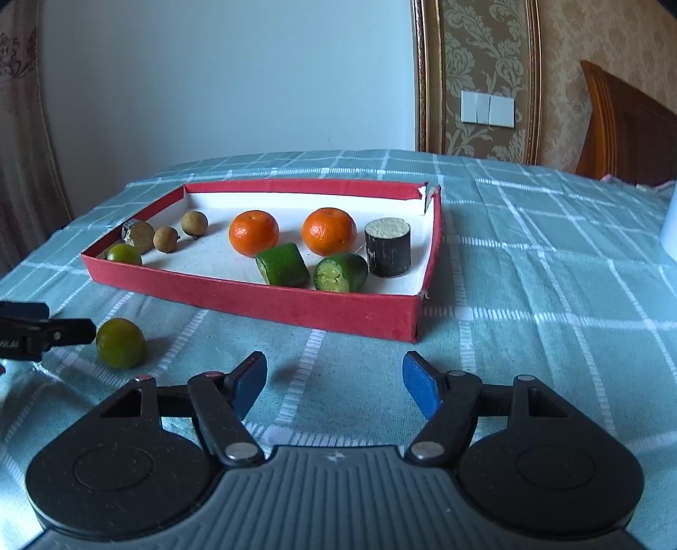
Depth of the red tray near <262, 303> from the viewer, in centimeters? 19.1
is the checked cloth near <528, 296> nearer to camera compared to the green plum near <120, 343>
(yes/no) no
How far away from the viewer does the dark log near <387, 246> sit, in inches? 8.7
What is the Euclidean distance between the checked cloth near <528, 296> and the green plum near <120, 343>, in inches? 11.1
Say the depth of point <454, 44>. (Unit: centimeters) 61.2
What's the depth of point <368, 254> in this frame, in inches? 9.2
